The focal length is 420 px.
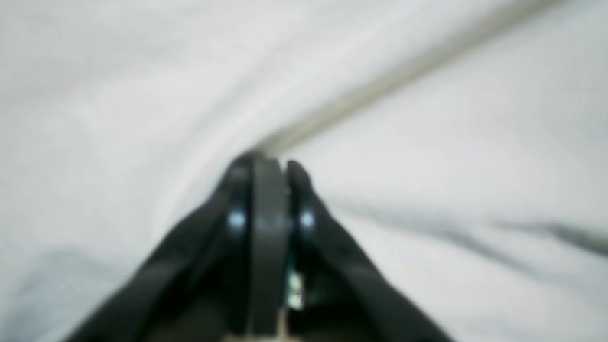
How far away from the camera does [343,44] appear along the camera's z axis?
0.118 metres

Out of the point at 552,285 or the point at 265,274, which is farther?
the point at 552,285

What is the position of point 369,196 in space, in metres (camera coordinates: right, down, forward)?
(0.019, 0.008, 0.124)

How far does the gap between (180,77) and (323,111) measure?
1.58 inches

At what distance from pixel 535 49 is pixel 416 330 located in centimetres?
9.6

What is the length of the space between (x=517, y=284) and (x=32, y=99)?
0.499 feet

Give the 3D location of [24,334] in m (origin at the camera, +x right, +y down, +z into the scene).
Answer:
(-0.085, 0.049, 0.113)

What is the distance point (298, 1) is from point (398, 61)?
0.103ft

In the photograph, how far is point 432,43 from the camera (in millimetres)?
122

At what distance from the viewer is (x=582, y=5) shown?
127 mm

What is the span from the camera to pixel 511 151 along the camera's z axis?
12.9 centimetres

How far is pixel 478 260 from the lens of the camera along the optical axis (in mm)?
131

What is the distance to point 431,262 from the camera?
0.129 metres

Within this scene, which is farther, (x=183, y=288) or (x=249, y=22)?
(x=249, y=22)

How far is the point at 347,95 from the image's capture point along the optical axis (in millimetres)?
120

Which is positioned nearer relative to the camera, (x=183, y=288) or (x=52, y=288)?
(x=183, y=288)

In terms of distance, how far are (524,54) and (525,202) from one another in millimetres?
42

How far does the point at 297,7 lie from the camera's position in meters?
0.116

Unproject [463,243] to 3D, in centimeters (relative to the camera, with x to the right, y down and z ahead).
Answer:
(4.8, 2.2, 13.0)

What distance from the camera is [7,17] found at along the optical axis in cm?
10.4

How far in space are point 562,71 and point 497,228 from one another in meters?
0.048
